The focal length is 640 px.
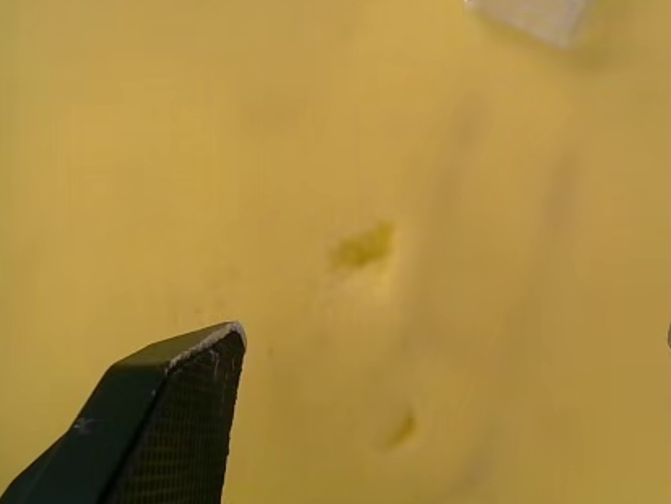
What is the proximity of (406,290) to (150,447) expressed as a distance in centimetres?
10.6

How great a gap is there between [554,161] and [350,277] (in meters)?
0.069

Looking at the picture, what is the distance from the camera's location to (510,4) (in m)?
0.190

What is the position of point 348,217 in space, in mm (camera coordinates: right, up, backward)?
(4, 9, -174)

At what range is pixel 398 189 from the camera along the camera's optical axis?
0.580 feet

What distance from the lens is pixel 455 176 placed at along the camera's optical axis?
0.585 feet

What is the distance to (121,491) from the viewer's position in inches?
2.43

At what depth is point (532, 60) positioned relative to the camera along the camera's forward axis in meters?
0.191

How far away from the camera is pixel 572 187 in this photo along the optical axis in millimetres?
177

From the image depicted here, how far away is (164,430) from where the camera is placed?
0.072 metres

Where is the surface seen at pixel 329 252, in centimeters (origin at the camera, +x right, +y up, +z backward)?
(-0.1, 0.0, -17.0)

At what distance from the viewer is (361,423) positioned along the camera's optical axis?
152 millimetres

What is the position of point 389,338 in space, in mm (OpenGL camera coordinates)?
(14, -22, -161)

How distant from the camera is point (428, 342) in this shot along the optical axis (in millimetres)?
161
